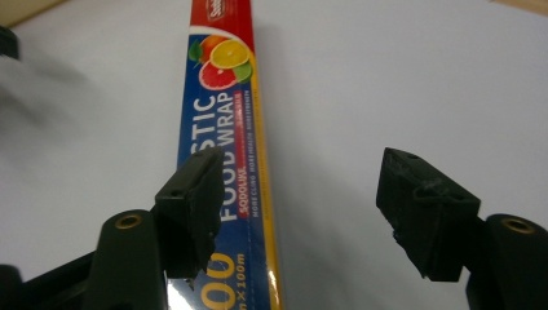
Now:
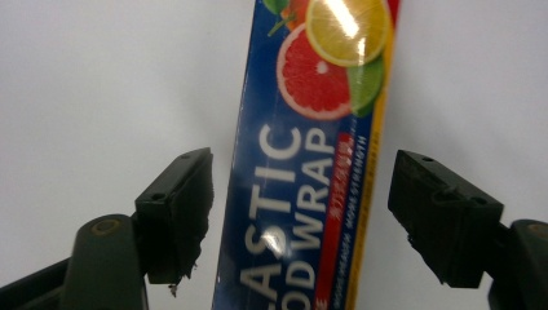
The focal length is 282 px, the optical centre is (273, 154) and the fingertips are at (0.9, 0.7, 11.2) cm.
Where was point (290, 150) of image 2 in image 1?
[210, 105]
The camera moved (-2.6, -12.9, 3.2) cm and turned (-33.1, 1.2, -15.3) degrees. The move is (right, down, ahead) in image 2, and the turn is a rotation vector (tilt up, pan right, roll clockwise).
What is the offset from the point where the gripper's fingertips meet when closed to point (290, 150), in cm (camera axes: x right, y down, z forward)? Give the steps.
Match in image 1: (210, 105)
Lens distortion: small
Corrected for the turn = (210, 105) rotated by (33.1, -1.2, 15.3) degrees = (228, -133)
Disparity in y = -133 − 150 = -283 px
Pixels from centre = -133 − 154 = -287 px
Depth = (focal length × move down − pixels from centre × move ahead) / disparity = (282 × (-12.9) − (-287) × 3.2) / (-283) = (-3637.8 − (-918.4)) / (-283) = -2719.4 / (-283) = 9.6 cm
Right of the camera = (x − centre x) × depth / focal length = (290 − 273) × 9.6 / 282 = 0.6 cm
Down from the camera = (y − centre y) × depth / focal length = (150 − 154) × 9.6 / 282 = -0.1 cm
From the fingertips = (right, down, depth) − fingertips = (0.6, -0.1, 9.6) − (0.9, 0.7, 11.2) = (-0.3, -0.8, -1.6) cm
Between the fingers? maybe
